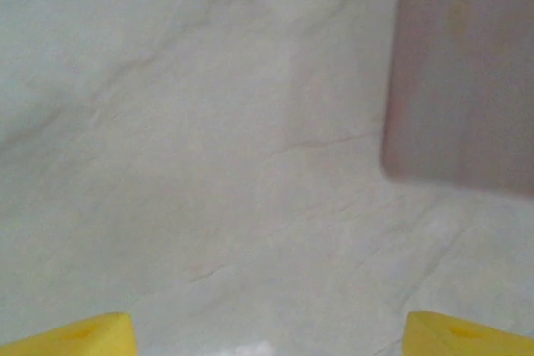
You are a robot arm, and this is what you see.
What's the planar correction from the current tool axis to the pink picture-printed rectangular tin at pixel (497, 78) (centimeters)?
To center the pink picture-printed rectangular tin at pixel (497, 78) on the tool axis, the gripper moves 7.9 centimeters right and 4.2 centimeters up.

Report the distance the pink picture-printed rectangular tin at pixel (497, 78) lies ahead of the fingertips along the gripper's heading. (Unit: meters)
The pink picture-printed rectangular tin at pixel (497, 78) is 0.072 meters ahead.

